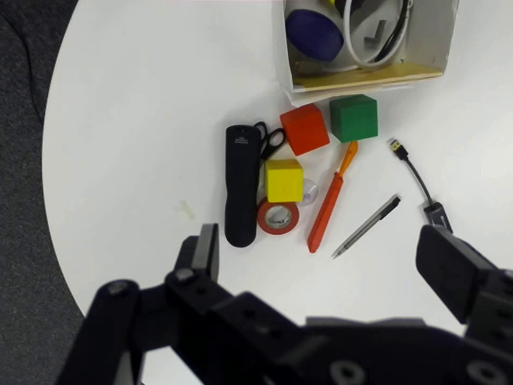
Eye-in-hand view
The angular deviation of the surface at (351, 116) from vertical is 87°.
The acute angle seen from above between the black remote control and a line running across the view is 87°.
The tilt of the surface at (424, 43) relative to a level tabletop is 87°.
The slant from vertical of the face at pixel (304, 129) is 89°.
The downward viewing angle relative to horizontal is 66°.
